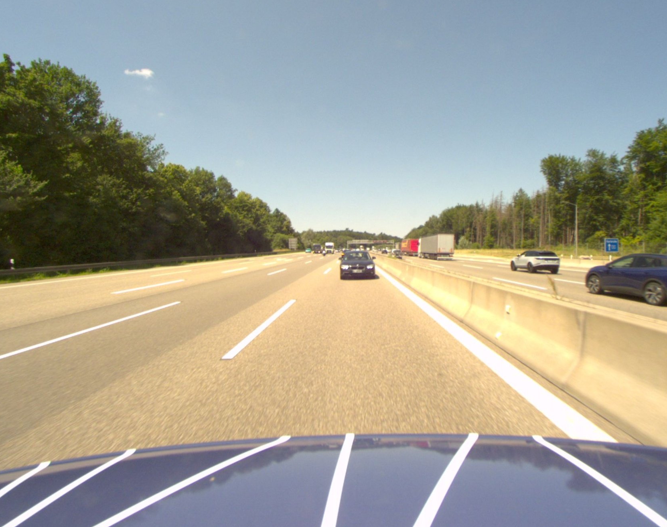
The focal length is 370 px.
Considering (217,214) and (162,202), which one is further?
(217,214)

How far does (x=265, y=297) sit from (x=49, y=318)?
5.87 m

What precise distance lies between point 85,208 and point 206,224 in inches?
1055

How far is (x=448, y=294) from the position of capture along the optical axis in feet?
28.9

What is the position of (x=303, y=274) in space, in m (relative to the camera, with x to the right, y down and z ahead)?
(-1.85, 0.67, 23.56)

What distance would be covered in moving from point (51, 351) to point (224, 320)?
129 inches

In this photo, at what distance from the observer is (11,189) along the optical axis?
82.6ft

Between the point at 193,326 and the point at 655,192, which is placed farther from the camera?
the point at 655,192

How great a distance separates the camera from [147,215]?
4394 centimetres

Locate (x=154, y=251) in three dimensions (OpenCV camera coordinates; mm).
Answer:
(-22160, -1526, 46738)

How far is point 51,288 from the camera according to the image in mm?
18176

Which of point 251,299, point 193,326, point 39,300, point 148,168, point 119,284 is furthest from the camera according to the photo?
point 148,168

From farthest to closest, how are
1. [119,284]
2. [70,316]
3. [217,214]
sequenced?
[217,214]
[119,284]
[70,316]

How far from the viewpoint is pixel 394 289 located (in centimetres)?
1416

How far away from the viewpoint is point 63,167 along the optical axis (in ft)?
112

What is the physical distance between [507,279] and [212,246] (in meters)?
51.4

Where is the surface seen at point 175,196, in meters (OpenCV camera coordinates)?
(-21.97, -9.50, 52.11)

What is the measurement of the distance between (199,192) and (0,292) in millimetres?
40735

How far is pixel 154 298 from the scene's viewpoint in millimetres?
13834

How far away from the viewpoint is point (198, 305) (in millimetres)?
11604

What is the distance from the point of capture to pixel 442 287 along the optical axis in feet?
30.9

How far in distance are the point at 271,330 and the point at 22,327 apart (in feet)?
19.9

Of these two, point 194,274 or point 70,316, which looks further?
point 194,274
